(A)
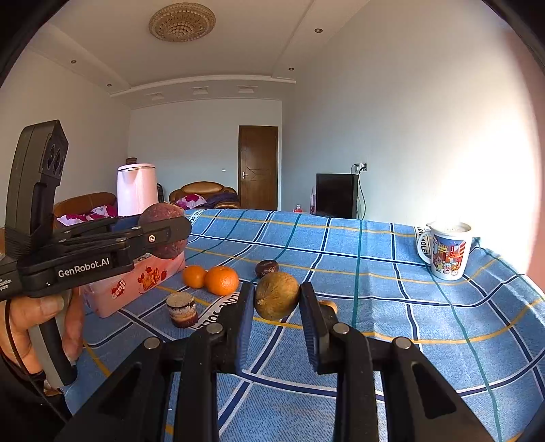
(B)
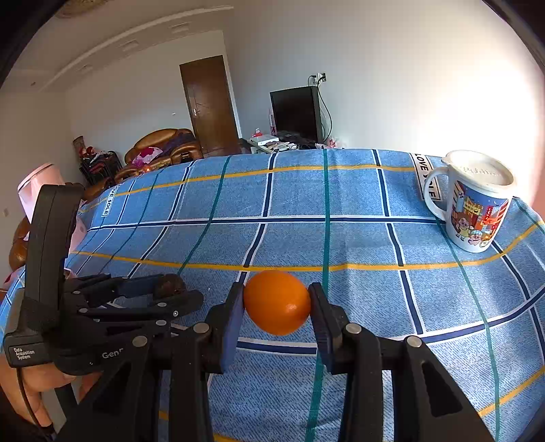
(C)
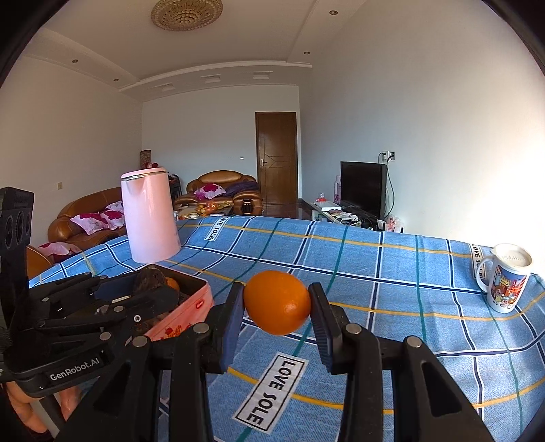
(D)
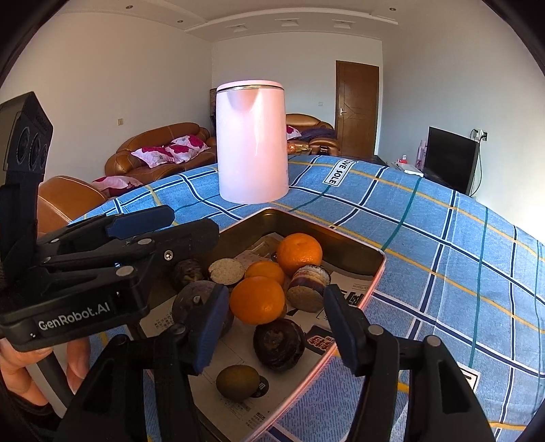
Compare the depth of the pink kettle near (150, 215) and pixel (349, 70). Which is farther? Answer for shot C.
pixel (349, 70)

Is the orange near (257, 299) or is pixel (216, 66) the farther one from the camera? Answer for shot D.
pixel (216, 66)

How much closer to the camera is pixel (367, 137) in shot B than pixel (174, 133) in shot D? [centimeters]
138

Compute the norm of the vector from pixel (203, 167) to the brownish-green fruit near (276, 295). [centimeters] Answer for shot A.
452

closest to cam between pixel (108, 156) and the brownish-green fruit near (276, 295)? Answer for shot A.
brownish-green fruit near (276, 295)

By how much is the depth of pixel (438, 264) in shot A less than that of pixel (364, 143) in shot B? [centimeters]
89

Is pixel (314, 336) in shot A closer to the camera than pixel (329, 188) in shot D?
yes

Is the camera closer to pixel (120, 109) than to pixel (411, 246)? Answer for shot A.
no

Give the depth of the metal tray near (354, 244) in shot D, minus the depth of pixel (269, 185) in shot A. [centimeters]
-443

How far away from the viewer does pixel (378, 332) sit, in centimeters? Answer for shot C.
22

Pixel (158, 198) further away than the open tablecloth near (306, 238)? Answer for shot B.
yes

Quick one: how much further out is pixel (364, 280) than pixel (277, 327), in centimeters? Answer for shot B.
7

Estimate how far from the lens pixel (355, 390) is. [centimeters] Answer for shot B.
4

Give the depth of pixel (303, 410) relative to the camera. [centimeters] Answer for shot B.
9

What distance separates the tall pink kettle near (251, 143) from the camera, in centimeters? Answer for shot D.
31

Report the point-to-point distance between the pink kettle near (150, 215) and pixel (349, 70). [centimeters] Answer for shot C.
249

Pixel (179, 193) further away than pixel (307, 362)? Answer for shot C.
yes

